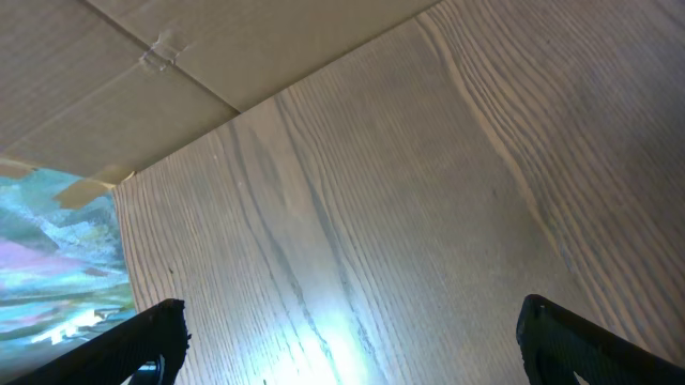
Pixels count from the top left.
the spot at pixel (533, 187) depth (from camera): 32.8 centimeters
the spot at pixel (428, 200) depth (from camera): 35.0 centimeters
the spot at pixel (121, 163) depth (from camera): 42.3 centimeters
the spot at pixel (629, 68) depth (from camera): 32.9 centimeters
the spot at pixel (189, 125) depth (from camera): 41.5 centimeters
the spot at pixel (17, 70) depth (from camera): 27.6 centimeters
